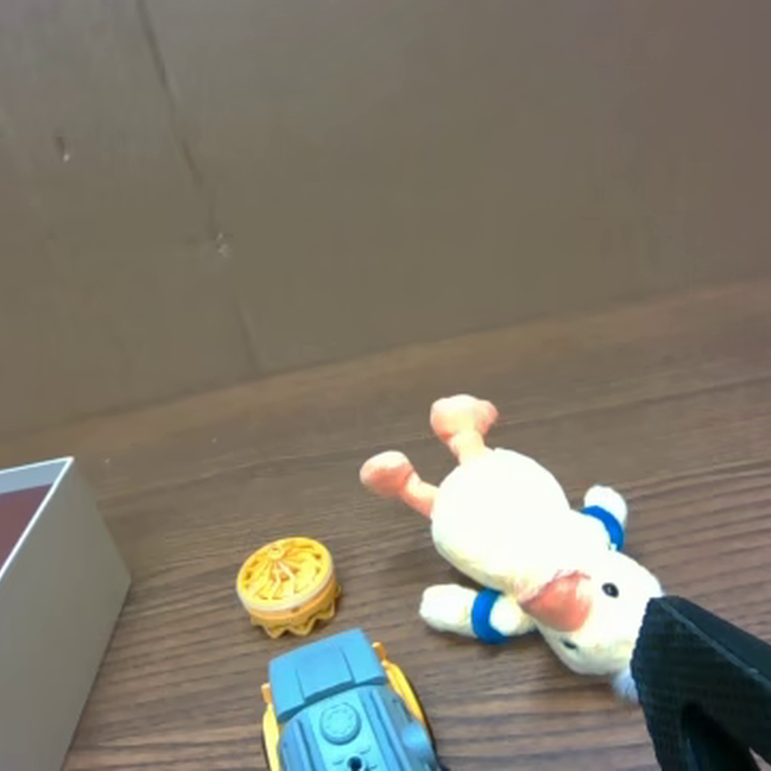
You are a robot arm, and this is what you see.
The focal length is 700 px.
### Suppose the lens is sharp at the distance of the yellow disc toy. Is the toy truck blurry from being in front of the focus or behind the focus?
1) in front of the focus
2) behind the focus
1

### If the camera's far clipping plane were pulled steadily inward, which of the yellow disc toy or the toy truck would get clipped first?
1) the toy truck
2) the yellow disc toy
2

